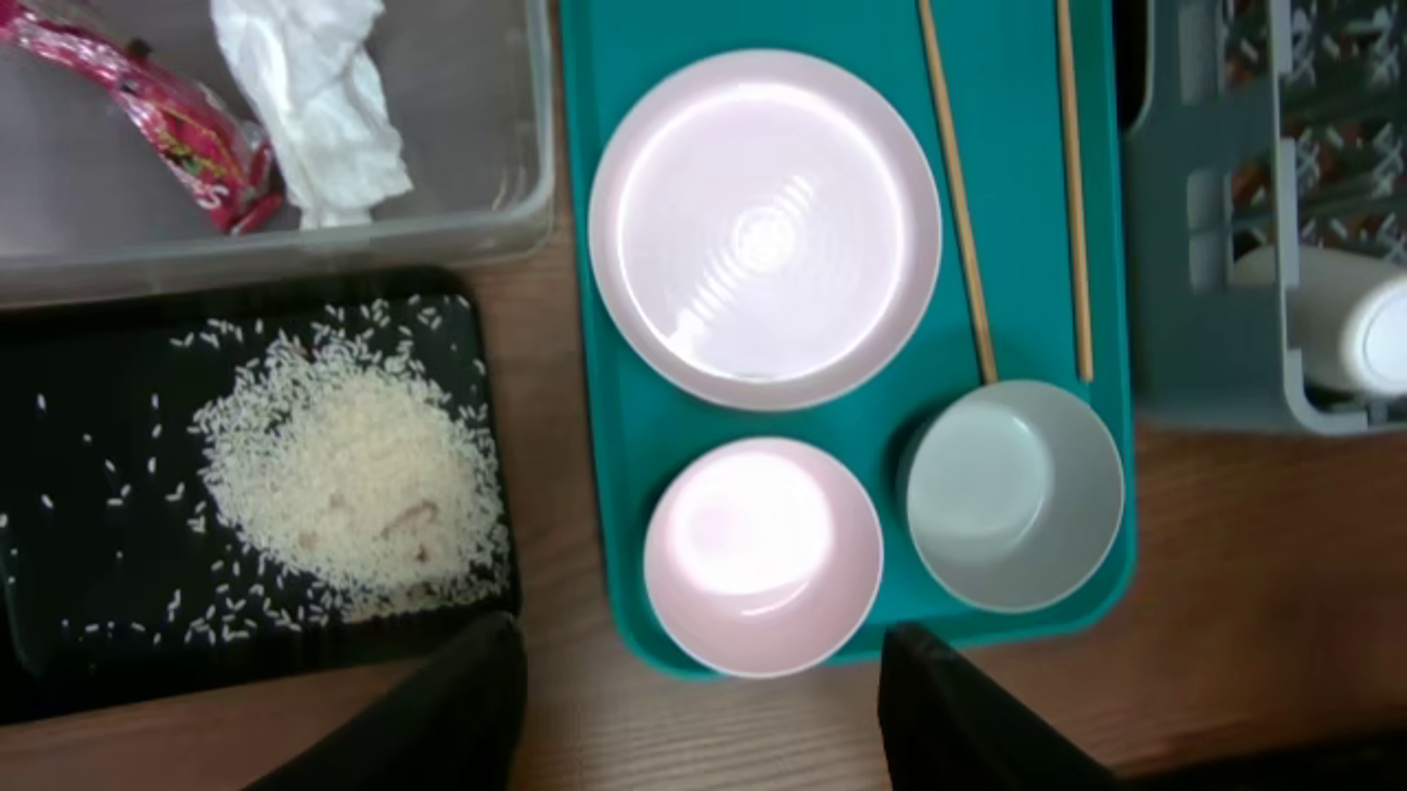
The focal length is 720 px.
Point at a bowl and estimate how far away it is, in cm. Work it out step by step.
Location: (763, 541)
Opposite edges: (763, 438), (763, 677)
Span in the image = 677 - 438 = 239 px
Actual span ≈ 12.0 cm
Depth = focal length × actual span / span in the image = 720 × 12.0 / 239 = 36.2 cm
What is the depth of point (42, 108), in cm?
34.4
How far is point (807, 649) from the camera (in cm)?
36.4
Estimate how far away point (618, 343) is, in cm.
38.5
